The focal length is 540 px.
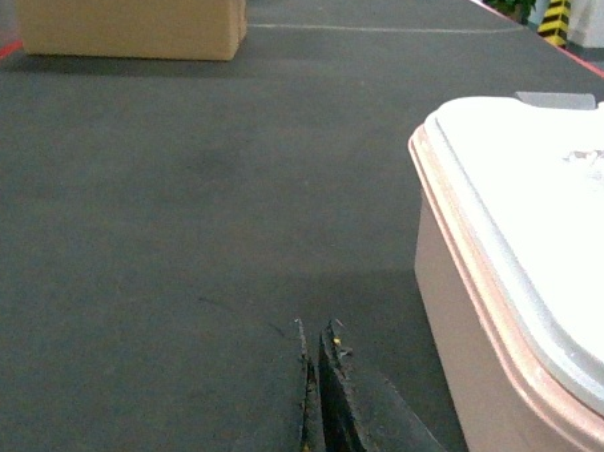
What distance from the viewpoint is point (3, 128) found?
2.588 feet

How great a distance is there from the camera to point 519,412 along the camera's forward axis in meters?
0.248

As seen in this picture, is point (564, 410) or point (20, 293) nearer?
point (564, 410)

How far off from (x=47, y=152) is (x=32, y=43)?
1.709ft

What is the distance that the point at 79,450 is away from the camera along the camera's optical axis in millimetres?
342

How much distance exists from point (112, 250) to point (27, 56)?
0.808m

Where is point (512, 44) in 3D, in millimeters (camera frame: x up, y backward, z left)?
(444, -1333, -512)

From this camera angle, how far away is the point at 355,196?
0.649 m

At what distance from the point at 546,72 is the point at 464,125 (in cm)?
85.6

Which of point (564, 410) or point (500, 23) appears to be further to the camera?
point (500, 23)

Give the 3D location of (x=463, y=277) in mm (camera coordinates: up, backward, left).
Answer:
(-27, -294, -86)

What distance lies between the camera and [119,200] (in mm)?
620

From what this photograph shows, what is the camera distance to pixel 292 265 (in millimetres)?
522

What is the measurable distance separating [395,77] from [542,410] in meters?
0.929

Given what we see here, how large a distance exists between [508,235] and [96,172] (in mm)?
549

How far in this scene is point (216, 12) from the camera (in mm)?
1069

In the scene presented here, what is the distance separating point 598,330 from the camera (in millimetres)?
226

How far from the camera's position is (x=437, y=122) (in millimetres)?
416

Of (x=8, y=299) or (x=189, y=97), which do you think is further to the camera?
(x=189, y=97)

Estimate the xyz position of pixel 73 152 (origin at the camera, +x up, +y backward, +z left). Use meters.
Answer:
(0.103, -0.729, 0.318)

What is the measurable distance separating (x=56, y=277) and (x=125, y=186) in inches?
7.30

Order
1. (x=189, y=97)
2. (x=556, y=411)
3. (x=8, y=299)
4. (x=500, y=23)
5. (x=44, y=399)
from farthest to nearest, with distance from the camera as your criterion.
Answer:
(x=500, y=23)
(x=189, y=97)
(x=8, y=299)
(x=44, y=399)
(x=556, y=411)

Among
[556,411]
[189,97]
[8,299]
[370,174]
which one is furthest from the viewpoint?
[189,97]
